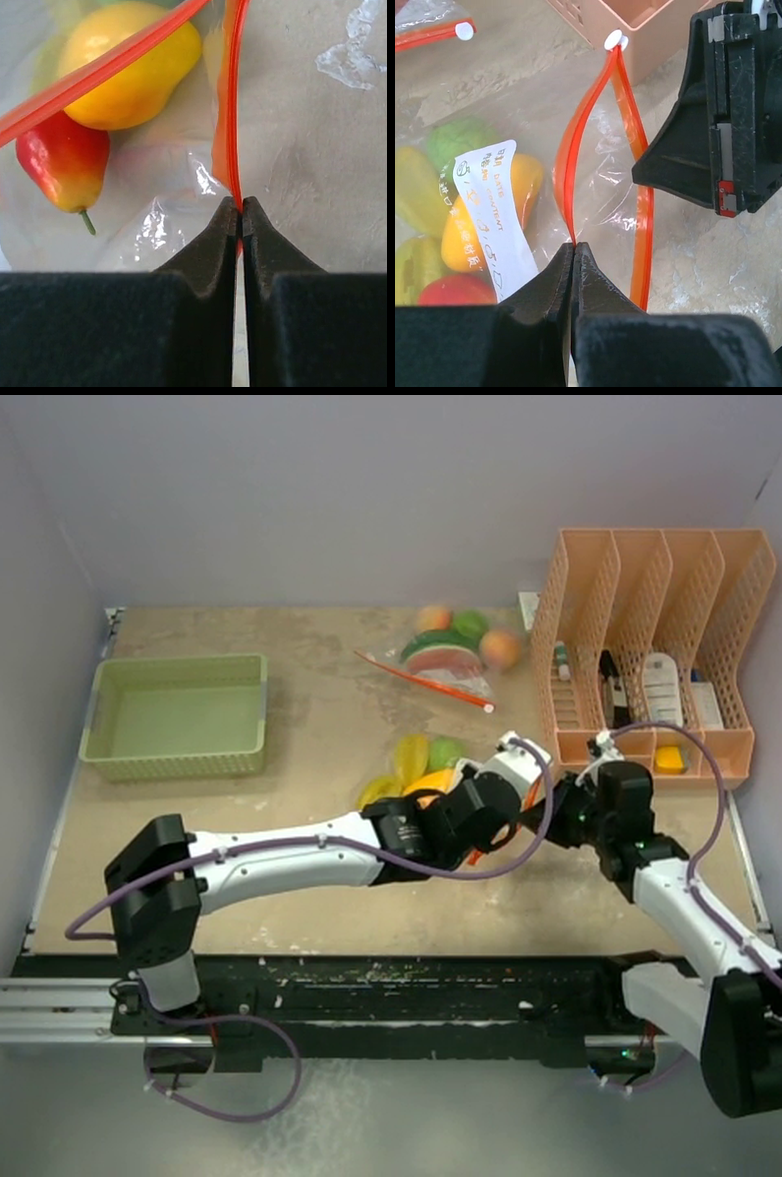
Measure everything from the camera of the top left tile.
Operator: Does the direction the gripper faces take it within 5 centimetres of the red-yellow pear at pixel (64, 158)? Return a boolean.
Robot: False
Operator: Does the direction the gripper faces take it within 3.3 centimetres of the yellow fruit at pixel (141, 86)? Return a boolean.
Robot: False
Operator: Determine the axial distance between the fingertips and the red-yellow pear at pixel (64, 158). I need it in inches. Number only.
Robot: 3.0
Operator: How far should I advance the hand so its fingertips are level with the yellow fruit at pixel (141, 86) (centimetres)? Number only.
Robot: 8.9
